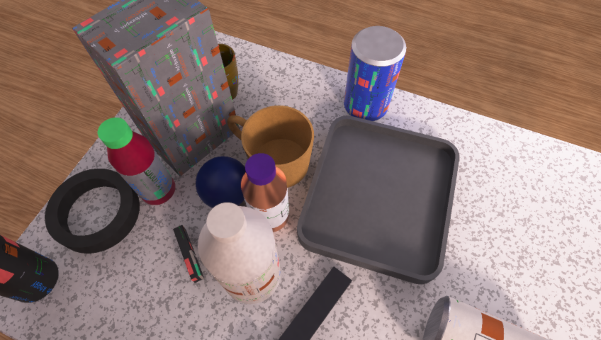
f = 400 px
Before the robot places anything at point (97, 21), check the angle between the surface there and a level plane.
0 deg.
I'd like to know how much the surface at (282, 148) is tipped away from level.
0 deg.
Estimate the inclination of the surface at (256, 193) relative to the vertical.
25 deg.
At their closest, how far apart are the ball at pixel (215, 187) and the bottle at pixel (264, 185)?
0.5 cm.
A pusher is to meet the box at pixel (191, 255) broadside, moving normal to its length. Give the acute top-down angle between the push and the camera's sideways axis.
25 deg.
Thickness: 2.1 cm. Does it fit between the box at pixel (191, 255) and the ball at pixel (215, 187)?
Yes.
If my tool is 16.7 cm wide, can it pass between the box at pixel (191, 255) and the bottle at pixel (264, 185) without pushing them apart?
No.
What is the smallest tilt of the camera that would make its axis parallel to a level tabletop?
62 deg.
